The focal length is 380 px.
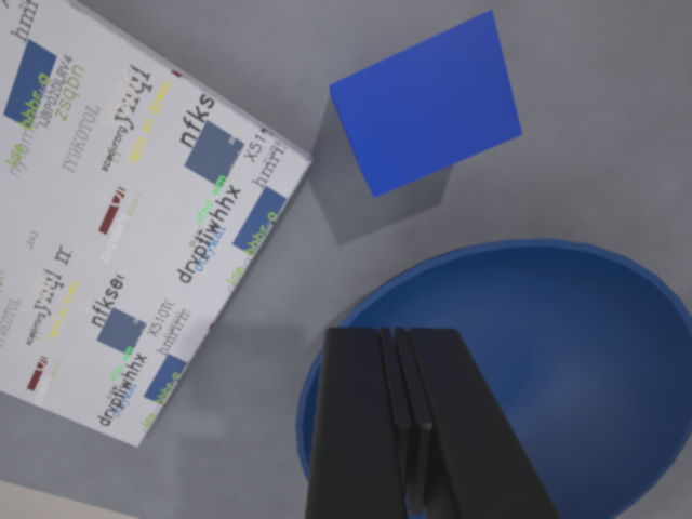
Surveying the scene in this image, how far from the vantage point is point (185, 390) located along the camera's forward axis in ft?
0.710

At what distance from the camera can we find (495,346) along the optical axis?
0.683ft

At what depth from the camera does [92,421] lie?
0.196 metres

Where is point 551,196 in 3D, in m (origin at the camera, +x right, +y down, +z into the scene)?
(0.099, -0.030, 0.184)

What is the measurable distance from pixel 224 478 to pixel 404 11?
27.3 cm

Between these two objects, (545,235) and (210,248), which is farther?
(545,235)

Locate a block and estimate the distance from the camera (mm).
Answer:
[428,105], 116 mm

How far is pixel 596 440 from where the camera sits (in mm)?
205

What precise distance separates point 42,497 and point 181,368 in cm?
177.1

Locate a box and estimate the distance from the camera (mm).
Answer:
[118,214], 159 mm

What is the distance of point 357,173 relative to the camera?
6.96 inches

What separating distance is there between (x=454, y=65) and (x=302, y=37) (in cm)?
7.5

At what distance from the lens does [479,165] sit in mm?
177

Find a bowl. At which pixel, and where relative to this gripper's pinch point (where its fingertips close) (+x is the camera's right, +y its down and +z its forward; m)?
[555, 360], offset (0.106, 0.034, 0.129)

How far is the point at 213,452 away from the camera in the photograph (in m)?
0.233

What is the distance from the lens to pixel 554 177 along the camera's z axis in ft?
0.592

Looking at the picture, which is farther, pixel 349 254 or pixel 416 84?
pixel 349 254

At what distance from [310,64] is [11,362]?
7.74 inches

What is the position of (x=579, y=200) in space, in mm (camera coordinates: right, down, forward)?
(113, -29, 185)

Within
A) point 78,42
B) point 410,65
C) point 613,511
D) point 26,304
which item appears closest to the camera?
point 410,65
